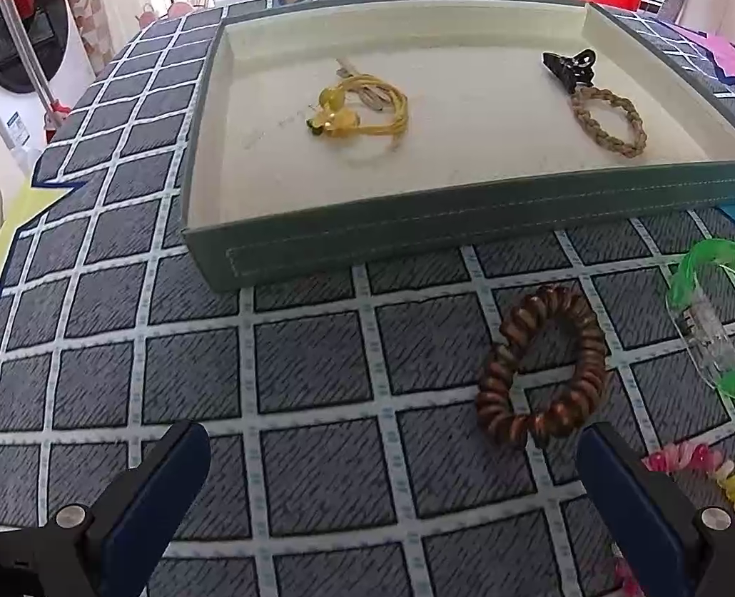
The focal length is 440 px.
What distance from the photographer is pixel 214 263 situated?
14.5 cm

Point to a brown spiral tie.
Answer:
(544, 373)

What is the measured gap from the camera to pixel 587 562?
0.101 metres

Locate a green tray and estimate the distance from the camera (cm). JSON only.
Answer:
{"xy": [459, 230], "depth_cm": 15.7}

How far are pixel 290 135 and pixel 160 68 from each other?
0.553 feet

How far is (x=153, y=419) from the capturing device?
0.437ft

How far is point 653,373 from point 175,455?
15.3 centimetres

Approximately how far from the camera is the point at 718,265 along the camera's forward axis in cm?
15.8

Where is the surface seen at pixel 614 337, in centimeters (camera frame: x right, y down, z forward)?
(9.0, 1.4, 14.2)

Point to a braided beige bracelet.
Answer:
(609, 123)

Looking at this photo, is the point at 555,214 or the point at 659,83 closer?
the point at 555,214

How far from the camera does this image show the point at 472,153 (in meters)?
0.194

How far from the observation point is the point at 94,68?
135.4 centimetres

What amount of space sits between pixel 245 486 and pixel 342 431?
3.5 centimetres

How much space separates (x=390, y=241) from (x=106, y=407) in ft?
0.394

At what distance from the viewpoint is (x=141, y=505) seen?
0.231 feet

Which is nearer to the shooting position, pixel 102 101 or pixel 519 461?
pixel 519 461

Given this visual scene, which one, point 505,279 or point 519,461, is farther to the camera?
point 505,279

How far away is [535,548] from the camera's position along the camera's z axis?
10.6 centimetres

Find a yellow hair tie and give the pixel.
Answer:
(359,116)

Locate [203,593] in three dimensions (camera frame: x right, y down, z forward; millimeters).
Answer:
(-49, 86, 102)
